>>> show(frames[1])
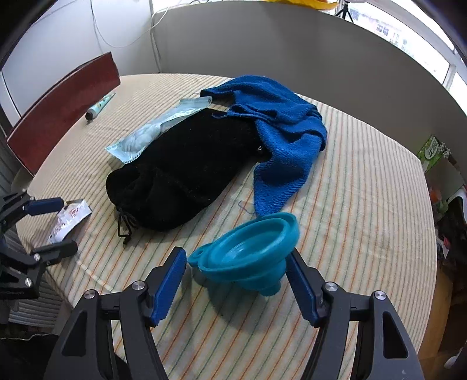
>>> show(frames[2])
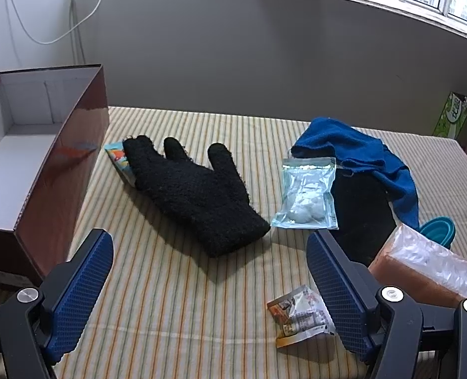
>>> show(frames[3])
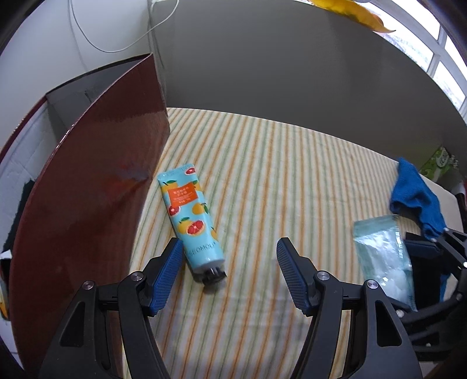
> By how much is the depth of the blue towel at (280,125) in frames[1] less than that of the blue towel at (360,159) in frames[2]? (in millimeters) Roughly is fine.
246
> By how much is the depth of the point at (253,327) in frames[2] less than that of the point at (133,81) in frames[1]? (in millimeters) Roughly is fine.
55
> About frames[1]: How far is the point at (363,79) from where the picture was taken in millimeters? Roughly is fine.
334
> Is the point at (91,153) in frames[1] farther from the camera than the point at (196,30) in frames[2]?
No.
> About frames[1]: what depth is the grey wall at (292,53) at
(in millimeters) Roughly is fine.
382
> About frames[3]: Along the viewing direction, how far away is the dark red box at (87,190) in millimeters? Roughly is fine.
76
